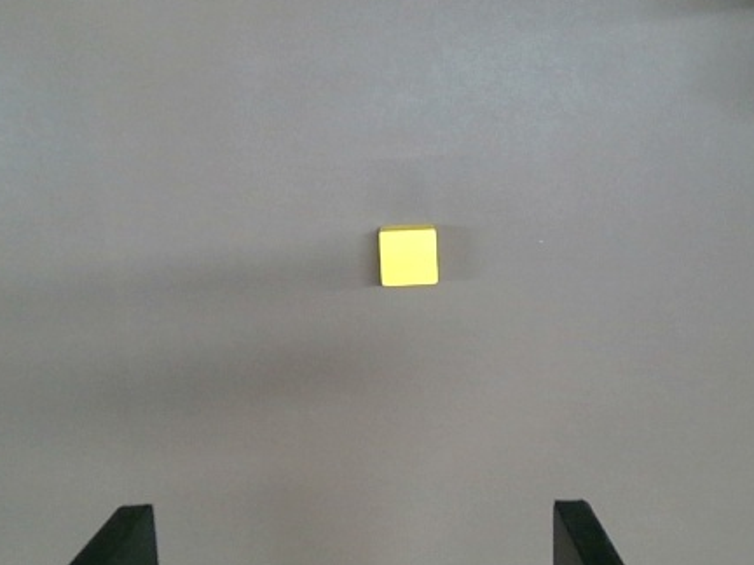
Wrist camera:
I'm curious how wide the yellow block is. 0.052 meters
